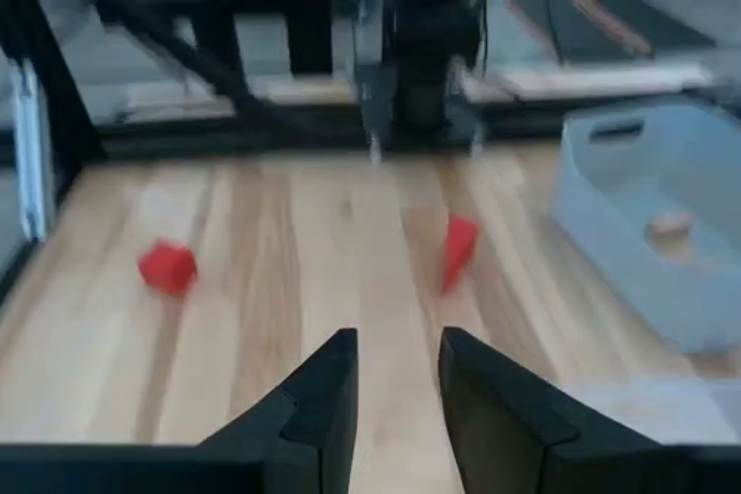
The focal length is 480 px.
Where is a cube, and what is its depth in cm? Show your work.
Pixel: (167, 266)
Endpoints: (142, 254), (192, 279)
Span in the image = √((192 - 142)² + (279 - 254)²) = 56 px
True span ≈ 4.1 cm
Distance = focal length × true span / span in the image = 480 × 4.1 / 56 = 35.1 cm
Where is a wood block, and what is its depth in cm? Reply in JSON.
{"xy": [672, 226], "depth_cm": 39.5}
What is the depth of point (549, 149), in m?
0.505
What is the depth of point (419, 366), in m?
0.322
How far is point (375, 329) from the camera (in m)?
0.343
